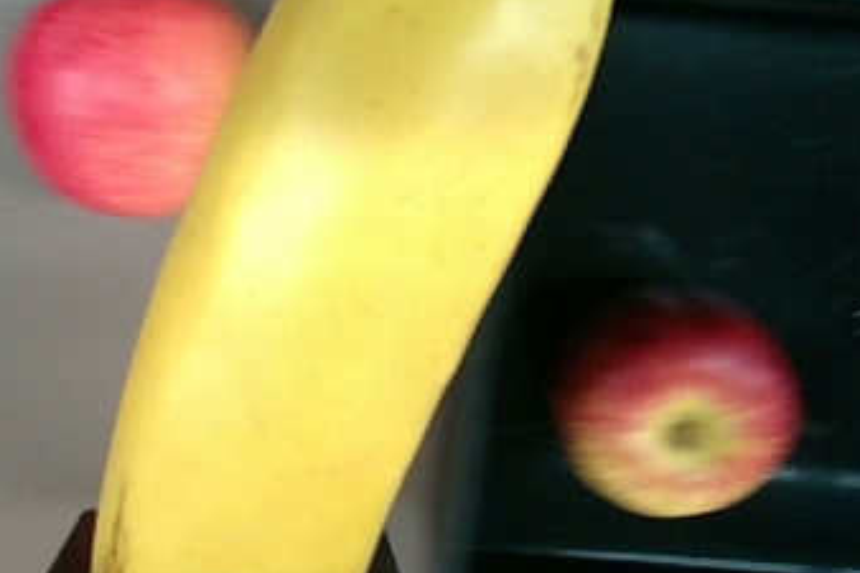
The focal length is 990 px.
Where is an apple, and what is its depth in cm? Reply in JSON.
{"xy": [678, 406], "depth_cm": 30.6}
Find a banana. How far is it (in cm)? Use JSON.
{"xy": [334, 291], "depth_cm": 11.0}
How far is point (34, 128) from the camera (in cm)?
29.4
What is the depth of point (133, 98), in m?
0.28
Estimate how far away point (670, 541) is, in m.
0.39
